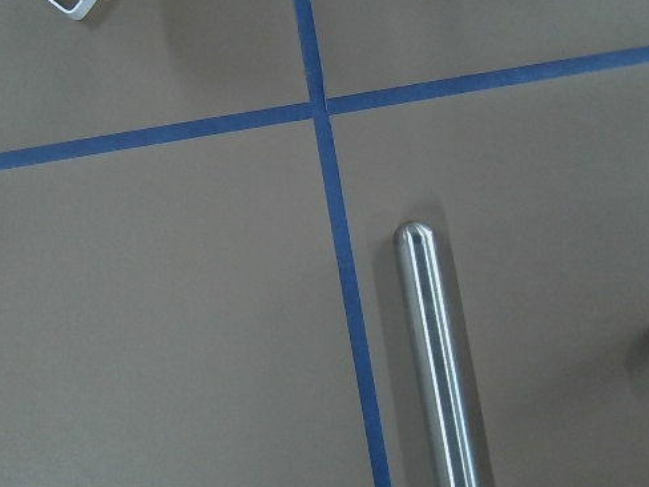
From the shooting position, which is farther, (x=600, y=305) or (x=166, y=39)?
(x=600, y=305)

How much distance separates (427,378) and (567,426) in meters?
0.093

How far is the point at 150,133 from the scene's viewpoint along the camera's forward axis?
34.9cm

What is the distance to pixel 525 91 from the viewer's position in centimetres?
36.3

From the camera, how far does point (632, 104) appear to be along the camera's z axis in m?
0.369

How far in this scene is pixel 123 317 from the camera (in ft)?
1.161

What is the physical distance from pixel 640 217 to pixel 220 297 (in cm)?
25.1

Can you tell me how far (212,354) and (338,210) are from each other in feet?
0.364

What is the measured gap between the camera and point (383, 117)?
1.175 feet

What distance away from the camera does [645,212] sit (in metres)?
0.373

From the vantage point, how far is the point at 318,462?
36.8cm

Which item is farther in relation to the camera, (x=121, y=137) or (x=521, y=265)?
(x=521, y=265)

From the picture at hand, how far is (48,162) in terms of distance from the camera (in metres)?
0.345

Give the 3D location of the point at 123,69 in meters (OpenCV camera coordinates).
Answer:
(-0.115, -0.099, 0.345)

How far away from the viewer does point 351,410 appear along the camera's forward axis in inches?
14.48

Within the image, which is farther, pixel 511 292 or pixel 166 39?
pixel 511 292

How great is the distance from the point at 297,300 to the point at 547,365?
6.01 inches

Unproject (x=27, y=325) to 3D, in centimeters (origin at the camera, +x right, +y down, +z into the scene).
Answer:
(-17.1, 4.7, 35.0)

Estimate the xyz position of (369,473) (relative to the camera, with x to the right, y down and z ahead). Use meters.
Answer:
(0.026, 0.135, 0.371)

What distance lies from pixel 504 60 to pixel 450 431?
0.216 m

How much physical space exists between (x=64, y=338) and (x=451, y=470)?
0.234 meters
